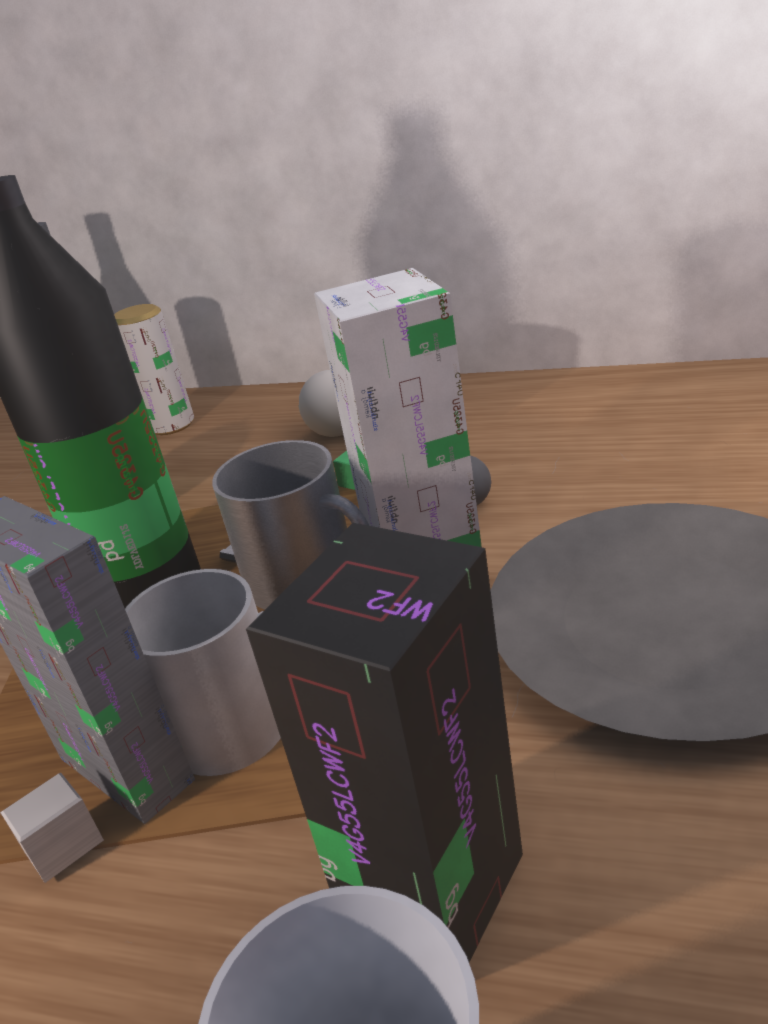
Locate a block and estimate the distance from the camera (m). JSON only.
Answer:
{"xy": [52, 826], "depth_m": 0.438}

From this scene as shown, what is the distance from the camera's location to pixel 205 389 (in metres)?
1.027

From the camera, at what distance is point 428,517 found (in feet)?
1.874

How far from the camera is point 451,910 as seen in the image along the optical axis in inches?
13.72

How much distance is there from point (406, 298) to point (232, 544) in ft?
0.726

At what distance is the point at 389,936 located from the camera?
0.295 meters

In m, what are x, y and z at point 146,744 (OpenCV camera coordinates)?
(-0.129, 0.126, 0.456)

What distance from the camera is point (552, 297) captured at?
0.869m

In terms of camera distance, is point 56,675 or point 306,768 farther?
point 56,675

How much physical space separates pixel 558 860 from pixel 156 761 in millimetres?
220

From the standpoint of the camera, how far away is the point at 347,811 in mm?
336

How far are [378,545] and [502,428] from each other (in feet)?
1.641

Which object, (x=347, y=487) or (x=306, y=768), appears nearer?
(x=306, y=768)

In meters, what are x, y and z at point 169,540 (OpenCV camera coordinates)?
(-0.158, 0.021, 0.622)

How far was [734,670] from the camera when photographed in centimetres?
49.4

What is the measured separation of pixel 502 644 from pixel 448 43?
1.843 ft

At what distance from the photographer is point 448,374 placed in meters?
0.525

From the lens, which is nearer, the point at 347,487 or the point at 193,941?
the point at 193,941
